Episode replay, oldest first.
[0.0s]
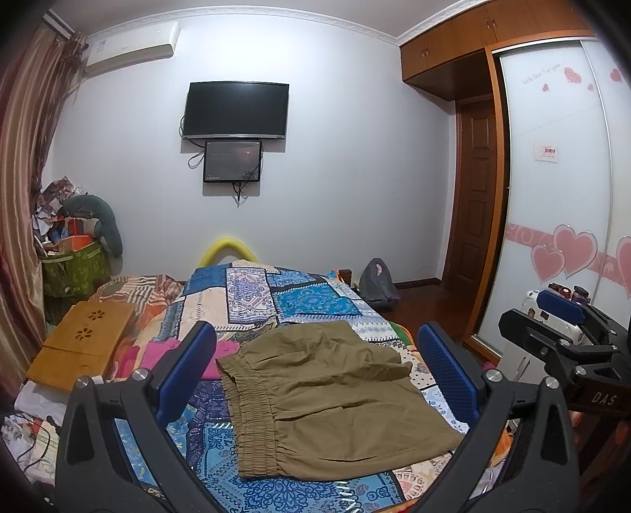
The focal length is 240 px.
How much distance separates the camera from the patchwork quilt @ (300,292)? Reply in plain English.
The patchwork quilt @ (300,292) sits 2.9 feet from the camera.

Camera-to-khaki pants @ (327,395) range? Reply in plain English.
The khaki pants @ (327,395) appear at a camera distance of 1.2 feet.

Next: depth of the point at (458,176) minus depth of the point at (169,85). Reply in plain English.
The point at (458,176) sits deeper in the scene than the point at (169,85), by 2.8 feet.

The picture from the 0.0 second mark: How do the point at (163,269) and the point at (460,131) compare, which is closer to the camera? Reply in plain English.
The point at (163,269) and the point at (460,131) differ in depth, and the closer of them is the point at (163,269).

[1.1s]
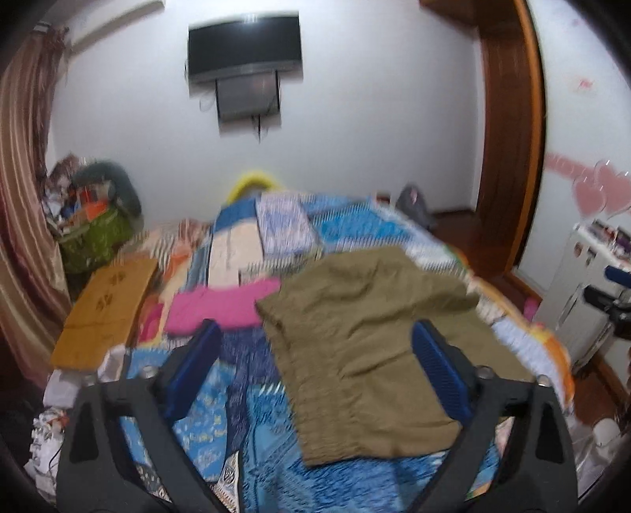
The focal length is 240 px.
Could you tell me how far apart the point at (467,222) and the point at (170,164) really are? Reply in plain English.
Measured point to point, the point at (467,222) and the point at (170,164) are 8.5 feet apart.

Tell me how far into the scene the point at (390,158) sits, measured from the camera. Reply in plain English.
Along the camera's viewing axis, the point at (390,158) is 5.7 feet out.

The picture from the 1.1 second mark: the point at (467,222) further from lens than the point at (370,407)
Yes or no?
yes

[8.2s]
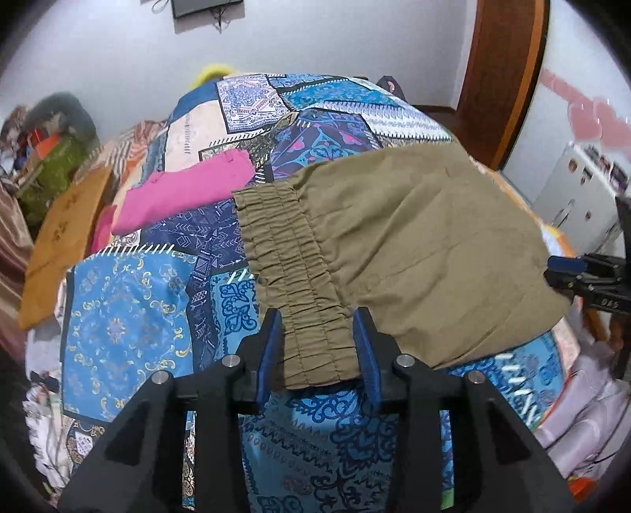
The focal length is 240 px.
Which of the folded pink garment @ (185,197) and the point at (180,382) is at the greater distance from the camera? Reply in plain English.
In this photo, of the folded pink garment @ (185,197) and the point at (180,382), the more distant one is the folded pink garment @ (185,197).

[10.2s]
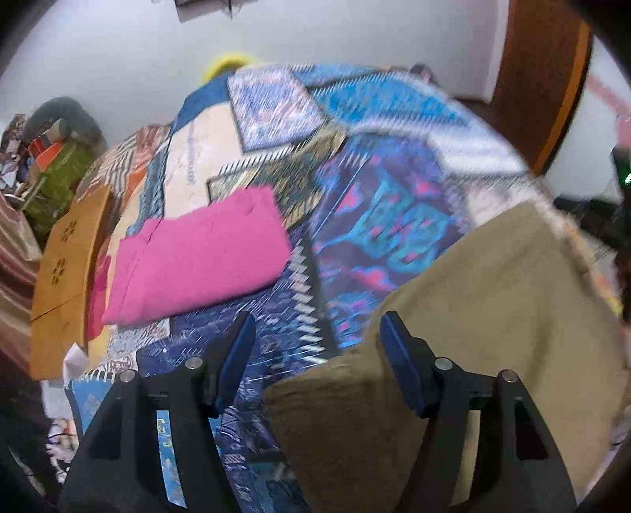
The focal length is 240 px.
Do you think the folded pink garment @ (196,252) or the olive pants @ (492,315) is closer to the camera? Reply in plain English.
Comparing the folded pink garment @ (196,252) and the olive pants @ (492,315), the smaller distance from the camera belongs to the olive pants.

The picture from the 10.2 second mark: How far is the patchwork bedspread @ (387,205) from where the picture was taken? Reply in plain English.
The patchwork bedspread @ (387,205) appears at a camera distance of 0.8 feet.

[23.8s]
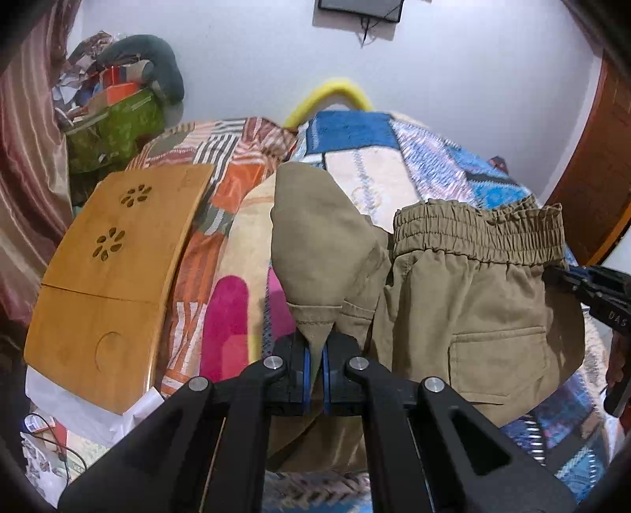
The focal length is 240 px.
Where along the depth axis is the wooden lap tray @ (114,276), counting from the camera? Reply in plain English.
Relative to the camera, the wooden lap tray @ (114,276) sits at a depth of 0.9 feet.

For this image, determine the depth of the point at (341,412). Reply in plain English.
The depth of the point at (341,412) is 0.2 feet.

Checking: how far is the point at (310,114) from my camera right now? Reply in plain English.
The estimated depth of the point at (310,114) from the camera is 3.8 feet.

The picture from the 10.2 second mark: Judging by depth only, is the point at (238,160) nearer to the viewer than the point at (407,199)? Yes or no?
no

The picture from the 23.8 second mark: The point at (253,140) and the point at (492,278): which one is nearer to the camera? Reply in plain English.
Comparing the point at (253,140) and the point at (492,278), the smaller distance from the camera belongs to the point at (492,278).

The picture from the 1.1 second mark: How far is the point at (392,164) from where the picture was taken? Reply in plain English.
The z-distance from the camera to the point at (392,164) is 5.8 feet.

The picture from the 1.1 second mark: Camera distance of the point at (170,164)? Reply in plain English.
As far as I can tell, the point at (170,164) is 4.4 feet from the camera.

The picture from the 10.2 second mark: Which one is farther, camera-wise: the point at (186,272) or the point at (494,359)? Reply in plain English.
Of the point at (186,272) and the point at (494,359), the more distant from the viewpoint is the point at (186,272).

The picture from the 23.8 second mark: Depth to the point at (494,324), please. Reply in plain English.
The z-distance from the camera to the point at (494,324) is 0.4 feet.

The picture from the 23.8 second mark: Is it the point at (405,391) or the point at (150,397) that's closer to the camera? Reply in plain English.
Checking the point at (405,391) against the point at (150,397), the one with less depth is the point at (405,391).

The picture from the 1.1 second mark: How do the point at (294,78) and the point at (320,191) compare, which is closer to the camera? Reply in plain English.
Between the point at (294,78) and the point at (320,191), the one more in the foreground is the point at (294,78).

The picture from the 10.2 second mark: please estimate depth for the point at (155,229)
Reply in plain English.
The depth of the point at (155,229) is 1.0 feet.

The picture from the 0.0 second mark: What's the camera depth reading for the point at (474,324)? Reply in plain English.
In camera coordinates, the point at (474,324) has a depth of 4.3 feet.

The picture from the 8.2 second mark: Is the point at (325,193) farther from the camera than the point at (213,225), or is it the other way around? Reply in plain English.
Of the pair the point at (325,193) and the point at (213,225), the one farther out is the point at (213,225).

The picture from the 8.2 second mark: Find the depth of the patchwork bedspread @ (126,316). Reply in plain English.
The range from the camera to the patchwork bedspread @ (126,316) is 0.6 feet.

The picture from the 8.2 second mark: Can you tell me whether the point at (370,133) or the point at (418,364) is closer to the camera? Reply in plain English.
For the point at (370,133) versus the point at (418,364), closer to the camera is the point at (418,364).

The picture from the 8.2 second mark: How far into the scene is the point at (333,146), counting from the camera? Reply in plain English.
Measured from the camera, the point at (333,146) is 1.2 feet away.

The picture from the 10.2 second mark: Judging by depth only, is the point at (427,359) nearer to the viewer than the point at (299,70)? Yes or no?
yes

